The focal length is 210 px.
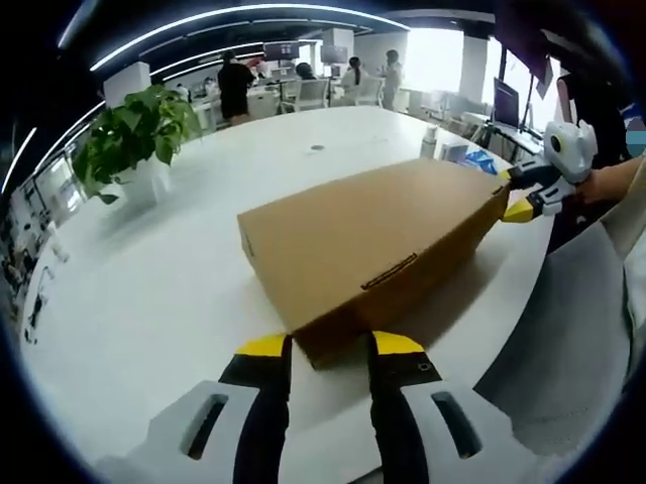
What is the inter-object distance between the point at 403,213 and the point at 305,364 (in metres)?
0.166

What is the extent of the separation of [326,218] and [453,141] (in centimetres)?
82.9

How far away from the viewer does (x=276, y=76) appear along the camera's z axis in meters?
2.511

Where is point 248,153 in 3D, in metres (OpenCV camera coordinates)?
(-0.243, -0.258, 0.564)

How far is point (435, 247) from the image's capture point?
125 millimetres

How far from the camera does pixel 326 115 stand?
89.0 cm

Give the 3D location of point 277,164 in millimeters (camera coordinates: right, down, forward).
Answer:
(-132, -187, 494)

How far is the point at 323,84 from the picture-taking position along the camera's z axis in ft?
7.150

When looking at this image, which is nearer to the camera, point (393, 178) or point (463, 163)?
point (393, 178)

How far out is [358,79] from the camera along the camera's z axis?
2.362m

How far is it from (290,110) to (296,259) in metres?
2.852

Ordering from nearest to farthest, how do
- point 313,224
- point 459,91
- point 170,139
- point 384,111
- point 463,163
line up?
1. point 313,224
2. point 170,139
3. point 463,163
4. point 384,111
5. point 459,91

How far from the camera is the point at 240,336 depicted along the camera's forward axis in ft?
0.663

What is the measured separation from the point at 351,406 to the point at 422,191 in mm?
212

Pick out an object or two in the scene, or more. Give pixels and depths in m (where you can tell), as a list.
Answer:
- large white table (151, 292): 0.230 m
- closed brown cardboard shoe box (368, 242): 0.129 m
- potted plant (136, 136)

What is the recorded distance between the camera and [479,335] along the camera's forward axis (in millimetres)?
189

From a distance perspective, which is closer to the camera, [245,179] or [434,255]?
[434,255]

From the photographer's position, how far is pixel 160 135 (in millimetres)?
294
